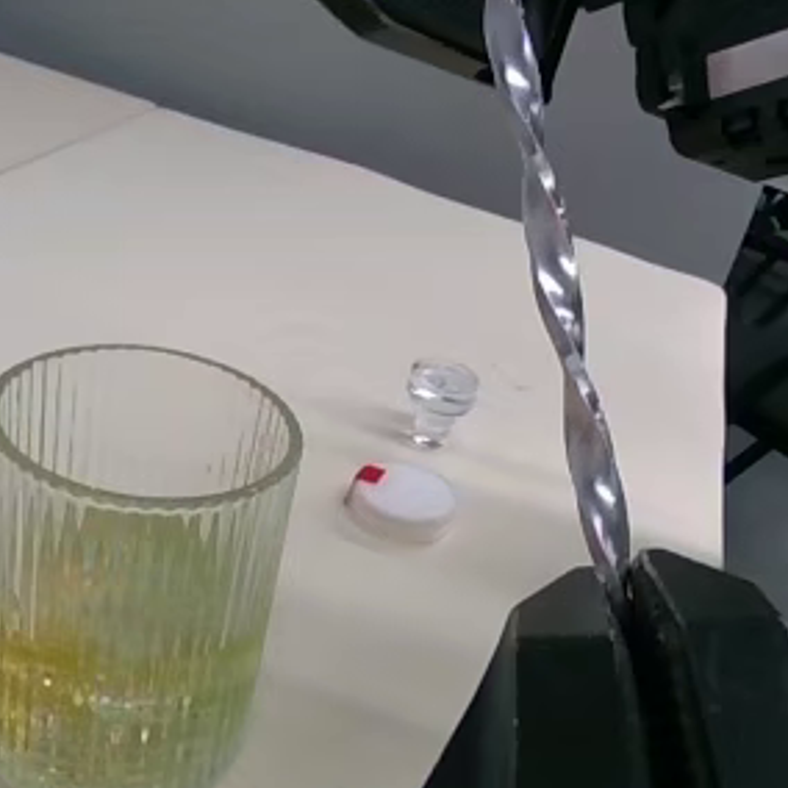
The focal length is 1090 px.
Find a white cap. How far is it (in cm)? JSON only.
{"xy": [400, 503], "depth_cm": 40.3}
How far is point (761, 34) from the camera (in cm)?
16.7
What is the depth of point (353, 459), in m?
0.438
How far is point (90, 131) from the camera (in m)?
0.665
